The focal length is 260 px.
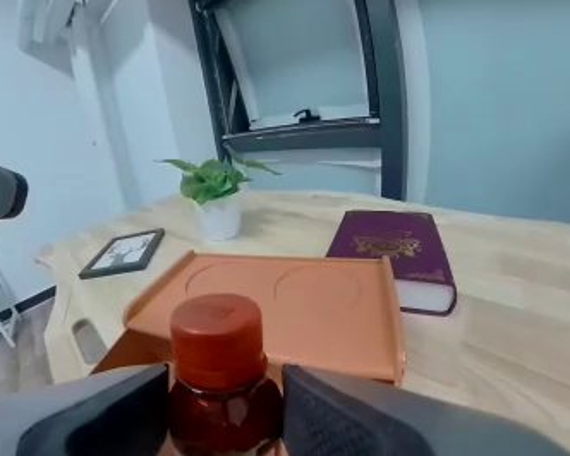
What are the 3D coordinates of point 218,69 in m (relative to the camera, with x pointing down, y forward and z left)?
(-0.876, 1.271, 0.326)

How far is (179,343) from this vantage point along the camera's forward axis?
0.251 ft

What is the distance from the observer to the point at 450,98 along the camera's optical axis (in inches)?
31.44

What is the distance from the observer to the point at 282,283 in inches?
10.45

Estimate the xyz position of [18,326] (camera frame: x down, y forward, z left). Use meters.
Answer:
(0.727, 1.184, 1.904)

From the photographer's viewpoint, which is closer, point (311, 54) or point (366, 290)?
point (366, 290)

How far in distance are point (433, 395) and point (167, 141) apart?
57.30 inches

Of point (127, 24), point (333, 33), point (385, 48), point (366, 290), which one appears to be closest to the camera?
point (366, 290)

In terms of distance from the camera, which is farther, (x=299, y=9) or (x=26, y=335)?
(x=26, y=335)

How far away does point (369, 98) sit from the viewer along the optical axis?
0.89m

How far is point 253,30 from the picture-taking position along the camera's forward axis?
1174 millimetres

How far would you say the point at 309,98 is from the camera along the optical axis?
1.23 metres

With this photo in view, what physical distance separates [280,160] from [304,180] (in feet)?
0.53

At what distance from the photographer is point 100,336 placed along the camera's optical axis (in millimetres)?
282

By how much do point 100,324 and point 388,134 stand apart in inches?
38.46

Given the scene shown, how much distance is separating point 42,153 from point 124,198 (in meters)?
0.75

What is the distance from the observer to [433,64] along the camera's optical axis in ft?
2.57

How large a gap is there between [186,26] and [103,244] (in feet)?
4.14

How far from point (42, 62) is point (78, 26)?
1.574ft

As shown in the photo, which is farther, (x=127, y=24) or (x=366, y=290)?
(x=127, y=24)

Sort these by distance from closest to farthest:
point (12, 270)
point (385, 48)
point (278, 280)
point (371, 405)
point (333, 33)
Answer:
point (371, 405), point (278, 280), point (385, 48), point (333, 33), point (12, 270)

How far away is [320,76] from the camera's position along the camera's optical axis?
1143 millimetres

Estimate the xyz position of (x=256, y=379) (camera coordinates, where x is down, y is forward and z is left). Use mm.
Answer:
(54, 84, 8)
